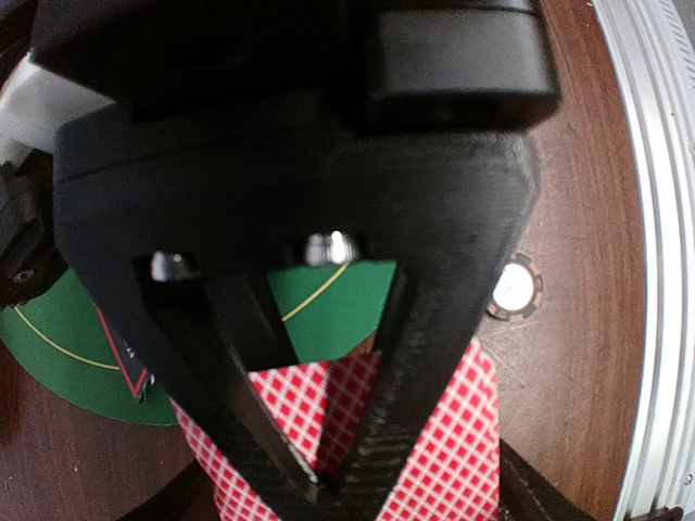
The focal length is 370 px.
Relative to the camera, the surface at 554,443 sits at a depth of 19.3cm.
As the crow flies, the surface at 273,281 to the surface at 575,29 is 30.3cm.
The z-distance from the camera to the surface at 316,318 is 20.0cm.
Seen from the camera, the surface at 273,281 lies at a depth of 20.2cm.
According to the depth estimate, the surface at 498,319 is 19.6cm from the camera.
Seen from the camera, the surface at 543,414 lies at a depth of 19.5cm.
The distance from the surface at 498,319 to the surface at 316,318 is 10.3cm.
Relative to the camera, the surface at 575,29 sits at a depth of 21.6cm.
